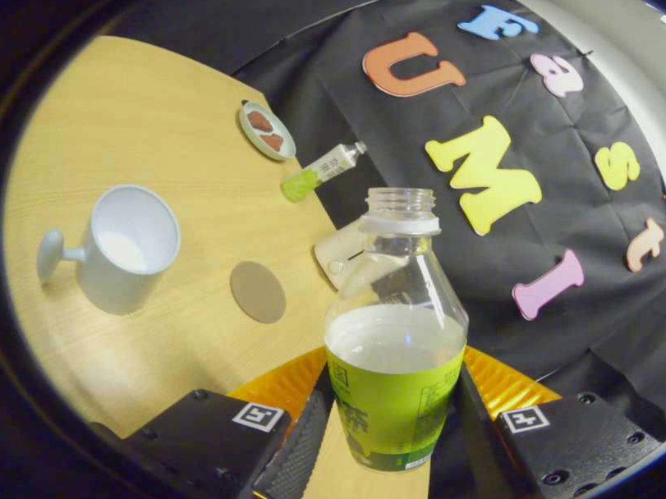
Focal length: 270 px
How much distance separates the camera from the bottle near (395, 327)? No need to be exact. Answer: The bottle near (395, 327) sits about 10 cm away.
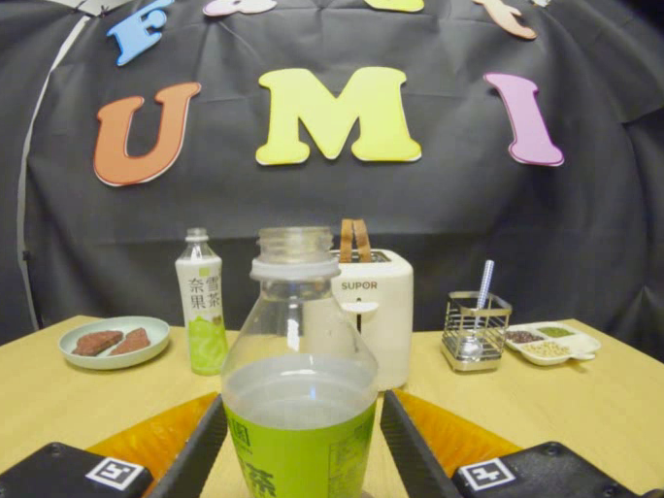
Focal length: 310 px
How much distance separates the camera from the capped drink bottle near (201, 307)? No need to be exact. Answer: The capped drink bottle near (201, 307) sits about 36 cm away.
